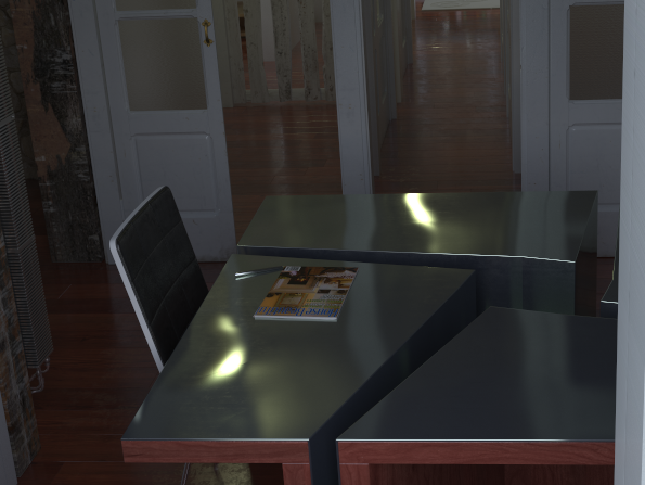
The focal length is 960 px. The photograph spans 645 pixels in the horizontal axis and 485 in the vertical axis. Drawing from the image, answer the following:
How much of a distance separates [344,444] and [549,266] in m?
1.00

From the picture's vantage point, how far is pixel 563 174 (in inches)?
163

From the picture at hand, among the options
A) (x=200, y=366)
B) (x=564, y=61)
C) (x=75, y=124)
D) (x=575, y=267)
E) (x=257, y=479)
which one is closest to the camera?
(x=200, y=366)

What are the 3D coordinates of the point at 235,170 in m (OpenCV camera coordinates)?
(-0.52, -0.43, 5.81)

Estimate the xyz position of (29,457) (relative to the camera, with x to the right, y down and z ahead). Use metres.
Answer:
(-0.92, 0.67, 3.22)

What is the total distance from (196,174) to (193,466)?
165 cm

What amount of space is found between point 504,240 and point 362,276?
47cm

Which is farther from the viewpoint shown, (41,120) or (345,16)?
(41,120)

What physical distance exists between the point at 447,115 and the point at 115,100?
2.91m

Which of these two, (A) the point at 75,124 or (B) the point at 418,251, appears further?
(A) the point at 75,124

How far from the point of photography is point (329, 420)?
210 cm

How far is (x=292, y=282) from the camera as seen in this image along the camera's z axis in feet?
8.94

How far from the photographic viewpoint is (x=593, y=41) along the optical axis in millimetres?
3915

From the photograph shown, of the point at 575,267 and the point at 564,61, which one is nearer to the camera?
the point at 575,267

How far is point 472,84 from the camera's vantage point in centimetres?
740

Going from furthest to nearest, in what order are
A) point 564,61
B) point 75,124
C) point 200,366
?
1. point 75,124
2. point 564,61
3. point 200,366

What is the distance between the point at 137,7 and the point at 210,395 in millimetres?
2426

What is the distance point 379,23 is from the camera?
6078 millimetres

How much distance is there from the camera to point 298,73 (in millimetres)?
8152

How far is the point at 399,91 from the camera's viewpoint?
7.00 m

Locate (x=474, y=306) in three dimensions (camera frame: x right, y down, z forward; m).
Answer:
(0.43, 0.18, 2.75)

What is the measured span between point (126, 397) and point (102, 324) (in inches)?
24.2

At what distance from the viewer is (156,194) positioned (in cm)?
274
